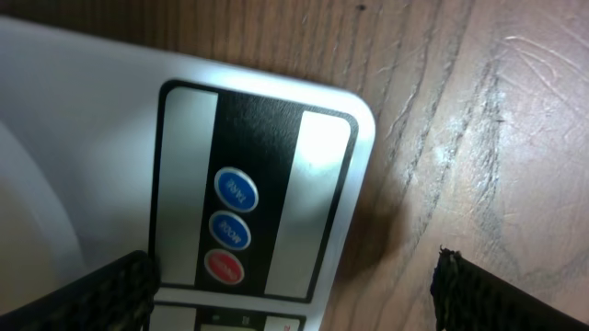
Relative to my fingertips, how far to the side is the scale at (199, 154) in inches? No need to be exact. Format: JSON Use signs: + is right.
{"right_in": -1}
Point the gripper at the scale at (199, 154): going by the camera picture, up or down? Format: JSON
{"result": "up"}
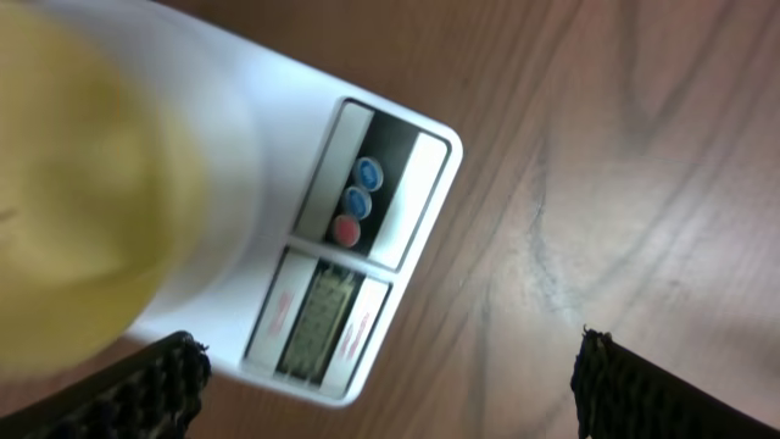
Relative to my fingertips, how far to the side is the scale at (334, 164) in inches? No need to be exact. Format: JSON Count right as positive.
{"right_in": -1}
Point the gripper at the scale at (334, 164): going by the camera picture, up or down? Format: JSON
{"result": "up"}
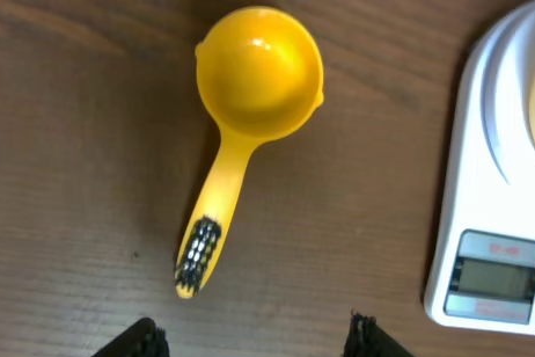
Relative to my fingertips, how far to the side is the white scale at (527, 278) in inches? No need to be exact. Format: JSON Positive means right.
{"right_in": 7}
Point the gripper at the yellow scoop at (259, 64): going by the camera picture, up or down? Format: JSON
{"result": "up"}
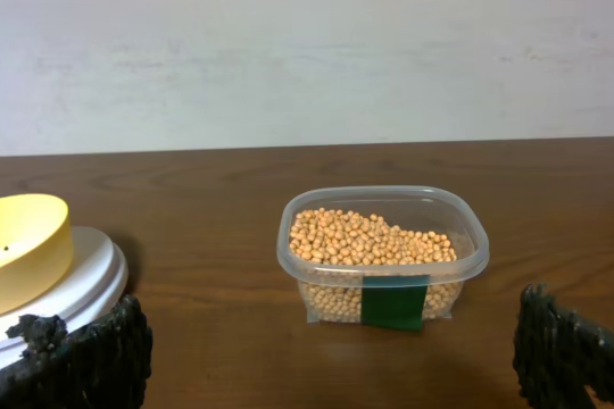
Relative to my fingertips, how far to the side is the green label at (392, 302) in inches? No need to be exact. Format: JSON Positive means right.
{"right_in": 2}
